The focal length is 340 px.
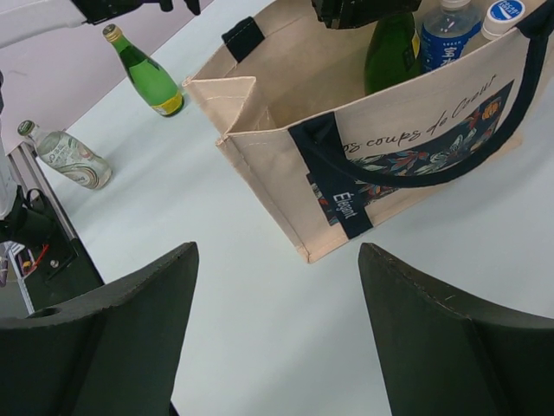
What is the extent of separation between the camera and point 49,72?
2.477 ft

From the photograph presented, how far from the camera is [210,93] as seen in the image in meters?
0.32

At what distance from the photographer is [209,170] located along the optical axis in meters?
0.59

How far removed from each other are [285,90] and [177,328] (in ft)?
1.12

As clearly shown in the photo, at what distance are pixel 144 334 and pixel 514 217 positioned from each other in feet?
1.51

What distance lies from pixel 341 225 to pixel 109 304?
392 mm

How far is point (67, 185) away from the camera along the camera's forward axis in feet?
2.27

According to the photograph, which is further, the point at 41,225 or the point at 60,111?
the point at 60,111

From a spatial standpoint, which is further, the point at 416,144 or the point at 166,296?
the point at 416,144

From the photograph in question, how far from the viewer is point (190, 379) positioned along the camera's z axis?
1.479ft

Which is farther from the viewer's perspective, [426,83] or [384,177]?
[384,177]

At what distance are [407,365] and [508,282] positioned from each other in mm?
372

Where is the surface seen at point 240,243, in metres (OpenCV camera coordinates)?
(-0.062, 0.050, 0.515)

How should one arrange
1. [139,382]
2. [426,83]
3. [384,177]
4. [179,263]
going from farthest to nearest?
1. [384,177]
2. [426,83]
3. [179,263]
4. [139,382]

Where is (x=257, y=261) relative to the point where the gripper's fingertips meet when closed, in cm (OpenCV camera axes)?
(-3.3, 5.8, 34.5)

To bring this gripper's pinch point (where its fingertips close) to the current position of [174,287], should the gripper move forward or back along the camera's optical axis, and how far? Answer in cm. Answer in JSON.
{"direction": "back", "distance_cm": 3.2}

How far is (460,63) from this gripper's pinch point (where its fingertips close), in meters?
0.20

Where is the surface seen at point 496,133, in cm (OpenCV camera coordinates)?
(20.0, -7.1, 31.1)

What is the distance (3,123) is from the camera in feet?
2.49

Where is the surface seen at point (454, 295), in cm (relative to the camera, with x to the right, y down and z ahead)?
(4.5, 2.2, 8.7)

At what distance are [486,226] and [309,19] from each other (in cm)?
32.4

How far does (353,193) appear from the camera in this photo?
370 millimetres

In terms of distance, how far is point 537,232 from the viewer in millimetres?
400

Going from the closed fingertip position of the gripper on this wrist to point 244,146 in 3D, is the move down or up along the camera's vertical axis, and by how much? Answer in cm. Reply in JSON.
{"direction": "up", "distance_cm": 6.9}

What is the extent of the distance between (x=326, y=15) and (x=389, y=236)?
11.15 inches

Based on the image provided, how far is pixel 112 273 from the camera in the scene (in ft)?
1.85

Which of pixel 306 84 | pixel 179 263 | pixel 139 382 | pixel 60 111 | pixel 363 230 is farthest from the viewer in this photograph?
pixel 60 111
